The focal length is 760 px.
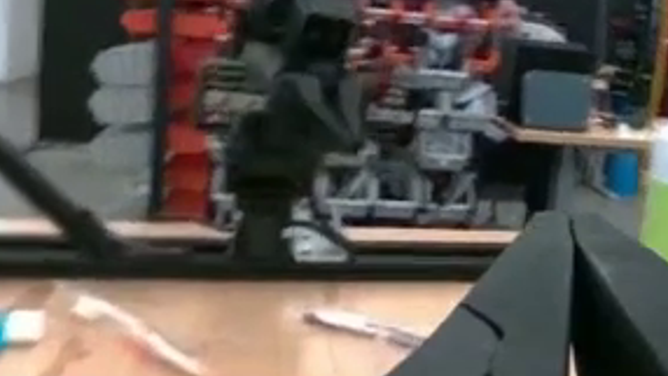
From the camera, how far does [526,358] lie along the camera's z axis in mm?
63

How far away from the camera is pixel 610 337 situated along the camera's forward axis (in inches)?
3.04

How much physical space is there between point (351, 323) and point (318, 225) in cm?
14.9

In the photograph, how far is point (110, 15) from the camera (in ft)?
14.007

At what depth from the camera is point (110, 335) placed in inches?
25.49

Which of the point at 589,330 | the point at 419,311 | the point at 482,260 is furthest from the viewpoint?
the point at 482,260

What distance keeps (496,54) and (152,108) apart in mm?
1199

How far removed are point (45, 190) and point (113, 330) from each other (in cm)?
16.5

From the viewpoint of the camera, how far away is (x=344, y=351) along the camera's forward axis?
2.051 ft

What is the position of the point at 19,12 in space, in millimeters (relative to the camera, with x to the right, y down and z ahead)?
(-1950, -1132, 5197)

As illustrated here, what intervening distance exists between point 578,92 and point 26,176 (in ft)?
6.211

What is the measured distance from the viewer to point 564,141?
2.242 m

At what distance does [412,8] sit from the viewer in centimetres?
230.4

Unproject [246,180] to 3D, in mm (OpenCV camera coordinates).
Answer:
(-79, -9, 759)

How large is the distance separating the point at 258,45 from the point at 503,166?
6.948ft

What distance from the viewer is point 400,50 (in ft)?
7.684

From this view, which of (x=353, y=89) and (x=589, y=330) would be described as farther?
(x=353, y=89)

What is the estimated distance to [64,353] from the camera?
61.6cm

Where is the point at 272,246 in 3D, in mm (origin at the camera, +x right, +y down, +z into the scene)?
(-55, 55, 769)

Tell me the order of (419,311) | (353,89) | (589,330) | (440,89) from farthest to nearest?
(440,89)
(419,311)
(353,89)
(589,330)

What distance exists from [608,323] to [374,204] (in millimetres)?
2312

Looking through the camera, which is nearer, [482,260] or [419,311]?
[419,311]

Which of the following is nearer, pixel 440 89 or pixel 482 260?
pixel 482 260
